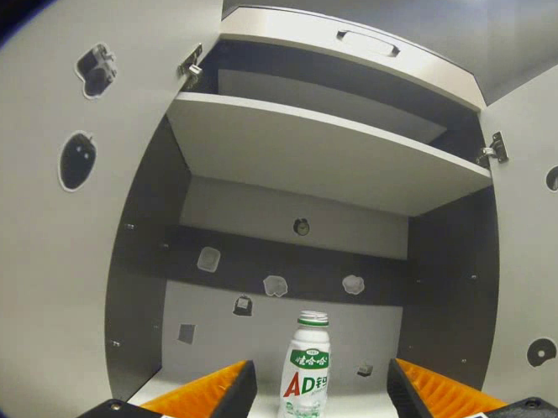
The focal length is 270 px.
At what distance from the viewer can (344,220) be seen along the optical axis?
1.801 ft

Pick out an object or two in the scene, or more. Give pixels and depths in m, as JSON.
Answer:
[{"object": "bottle", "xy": [306, 373], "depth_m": 0.259}]

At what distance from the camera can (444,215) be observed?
0.454 m

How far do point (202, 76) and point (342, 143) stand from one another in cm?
24.7

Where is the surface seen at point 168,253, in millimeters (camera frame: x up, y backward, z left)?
(-86, -454, 203)

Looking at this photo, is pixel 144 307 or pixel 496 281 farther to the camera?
pixel 144 307

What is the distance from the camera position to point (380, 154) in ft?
1.173

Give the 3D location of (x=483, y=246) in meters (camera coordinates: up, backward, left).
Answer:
(-0.059, -0.325, -0.315)

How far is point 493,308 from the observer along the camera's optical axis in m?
0.264

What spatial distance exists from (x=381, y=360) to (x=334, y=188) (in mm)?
439

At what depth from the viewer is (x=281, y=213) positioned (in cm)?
53.5

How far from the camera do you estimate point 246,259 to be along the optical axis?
497mm

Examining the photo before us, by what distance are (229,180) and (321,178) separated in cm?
18.7

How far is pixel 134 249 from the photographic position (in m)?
0.301

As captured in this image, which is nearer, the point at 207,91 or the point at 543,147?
the point at 543,147

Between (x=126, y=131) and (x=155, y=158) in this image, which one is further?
(x=155, y=158)

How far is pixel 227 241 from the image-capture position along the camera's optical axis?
50.2cm

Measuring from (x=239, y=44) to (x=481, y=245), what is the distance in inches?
21.21
